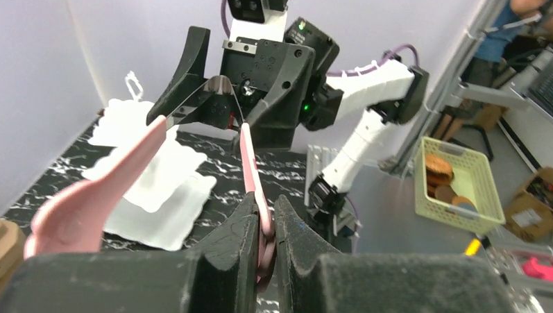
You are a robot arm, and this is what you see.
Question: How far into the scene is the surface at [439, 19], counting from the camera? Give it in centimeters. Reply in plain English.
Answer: The camera sees the surface at [439, 19] at a depth of 71.3 centimeters.

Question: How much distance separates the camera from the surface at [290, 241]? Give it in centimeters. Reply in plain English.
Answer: From the viewpoint of this photo, the surface at [290, 241] is 8.4 centimeters away.

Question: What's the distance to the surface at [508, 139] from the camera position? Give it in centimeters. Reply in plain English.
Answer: The surface at [508, 139] sits 263.3 centimeters from the camera.

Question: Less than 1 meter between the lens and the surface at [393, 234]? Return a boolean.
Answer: True

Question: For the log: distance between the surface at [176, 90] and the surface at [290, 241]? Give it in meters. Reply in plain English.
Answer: The surface at [290, 241] lies at a distance from the surface at [176, 90] of about 0.235 meters.

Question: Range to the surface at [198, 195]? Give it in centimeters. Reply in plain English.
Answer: The surface at [198, 195] appears at a camera distance of 79.2 centimeters.

